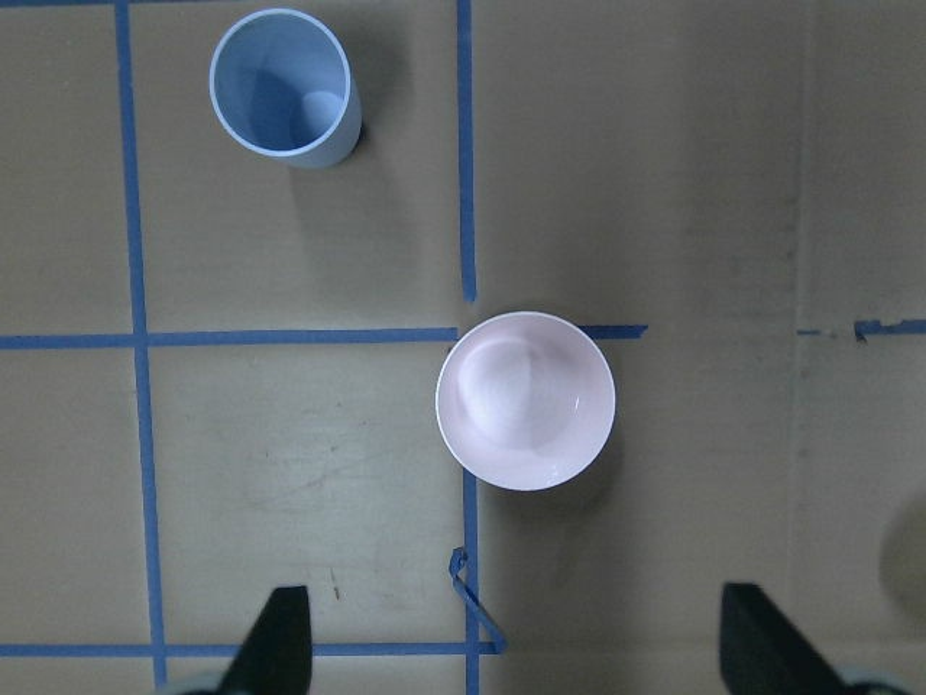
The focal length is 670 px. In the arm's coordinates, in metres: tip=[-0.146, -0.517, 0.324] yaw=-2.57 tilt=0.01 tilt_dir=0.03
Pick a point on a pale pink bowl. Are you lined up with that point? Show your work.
Pale pink bowl: at (524, 401)
Where the gripper would land: (490, 385)
Error right in the picture ≈ 0.025 m
Error up in the picture ≈ -0.013 m
Picture right, in the arm's axes = (cos(yaw), sin(yaw)) = (cos(-2.57), sin(-2.57)) = (-0.841, -0.541)
Picture up, in the arm's axes = (-sin(yaw), cos(yaw)) = (0.541, -0.841)
Move = error right × picture right + error up × picture up = 0.025 × (-0.841, -0.541) + (-0.013) × (0.541, -0.841) = (-0.028, -0.003) m
New position = tip + move = (-0.146, -0.517) + (-0.028, -0.003) = (-0.174, -0.520) m
Distance to move = √((-0.028)² + (-0.003)²) = 0.028 m
Lined up (within 0.02 m)? 0.028 ≥ 0.02, so no
